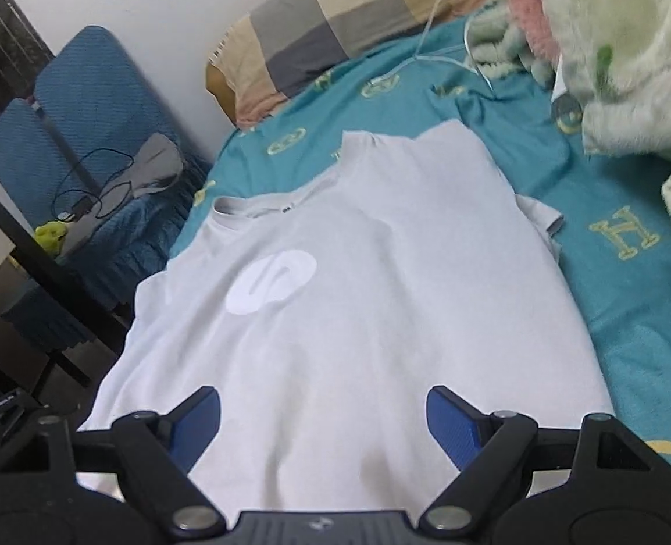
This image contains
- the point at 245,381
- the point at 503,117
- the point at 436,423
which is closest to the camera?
the point at 436,423

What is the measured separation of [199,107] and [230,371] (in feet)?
3.686

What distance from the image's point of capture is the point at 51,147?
1.165 meters

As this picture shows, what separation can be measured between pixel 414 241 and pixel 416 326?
0.076 metres

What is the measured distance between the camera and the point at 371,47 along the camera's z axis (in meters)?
0.804

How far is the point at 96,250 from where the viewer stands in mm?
1011

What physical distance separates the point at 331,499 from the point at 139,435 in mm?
148

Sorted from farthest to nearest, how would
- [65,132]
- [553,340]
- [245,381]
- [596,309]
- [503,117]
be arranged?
[65,132] > [503,117] > [245,381] > [596,309] > [553,340]

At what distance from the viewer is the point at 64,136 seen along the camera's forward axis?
119.3 cm

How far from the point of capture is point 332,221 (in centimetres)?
39.9

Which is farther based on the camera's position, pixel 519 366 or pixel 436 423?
pixel 519 366

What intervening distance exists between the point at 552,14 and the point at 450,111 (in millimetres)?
193

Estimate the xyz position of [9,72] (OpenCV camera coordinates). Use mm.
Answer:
(-1253, -799, 1181)

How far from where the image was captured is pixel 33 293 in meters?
1.040

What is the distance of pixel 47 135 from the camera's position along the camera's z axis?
1.158m

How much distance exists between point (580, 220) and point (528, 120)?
0.193 m

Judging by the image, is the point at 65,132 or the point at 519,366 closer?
the point at 519,366

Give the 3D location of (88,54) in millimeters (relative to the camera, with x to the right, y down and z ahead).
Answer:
(-768, -696, 1069)

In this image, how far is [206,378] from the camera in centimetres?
34.0

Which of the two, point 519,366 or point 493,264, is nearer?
point 519,366

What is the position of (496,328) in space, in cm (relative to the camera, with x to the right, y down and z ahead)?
(8.7, 3.0, 22.1)

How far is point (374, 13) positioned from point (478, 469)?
942 mm

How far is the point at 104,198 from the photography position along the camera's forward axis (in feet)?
3.696
